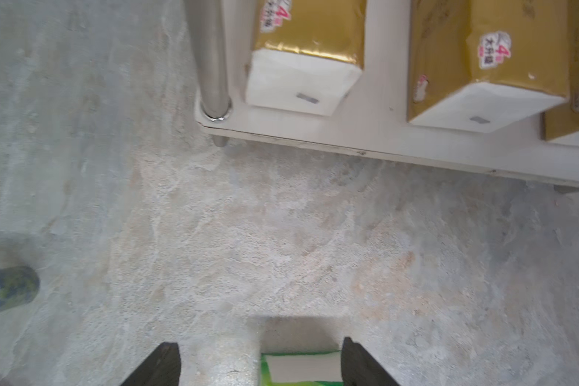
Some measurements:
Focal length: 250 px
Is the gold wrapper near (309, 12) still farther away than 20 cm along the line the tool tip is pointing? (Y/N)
N.
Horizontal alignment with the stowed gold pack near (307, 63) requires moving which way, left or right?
Right.
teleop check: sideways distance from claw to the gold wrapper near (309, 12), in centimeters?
Right 3.1 cm.
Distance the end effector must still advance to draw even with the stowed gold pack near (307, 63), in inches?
5.2 in.
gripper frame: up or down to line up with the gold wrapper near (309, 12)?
Up.
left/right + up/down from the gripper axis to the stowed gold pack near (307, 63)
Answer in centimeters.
Right 3.1 cm, up 9.6 cm.
